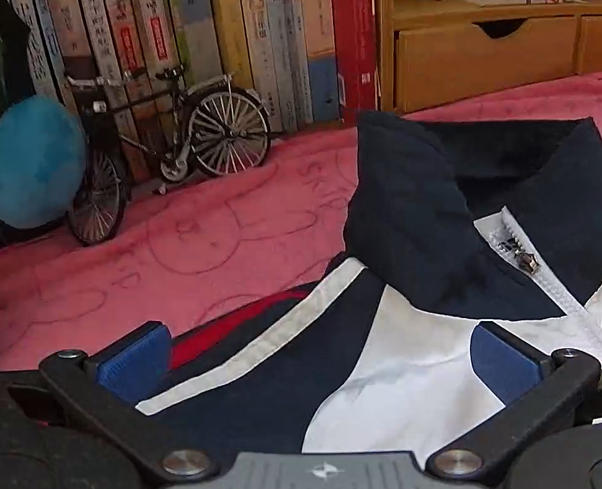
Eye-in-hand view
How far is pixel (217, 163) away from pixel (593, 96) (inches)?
~14.3 in
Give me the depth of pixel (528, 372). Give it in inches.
~3.8 in
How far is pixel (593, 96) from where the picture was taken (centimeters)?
~37.6 cm
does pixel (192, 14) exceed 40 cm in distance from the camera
no
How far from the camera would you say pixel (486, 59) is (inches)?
~13.8 in
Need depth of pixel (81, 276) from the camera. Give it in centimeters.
~24.6 cm
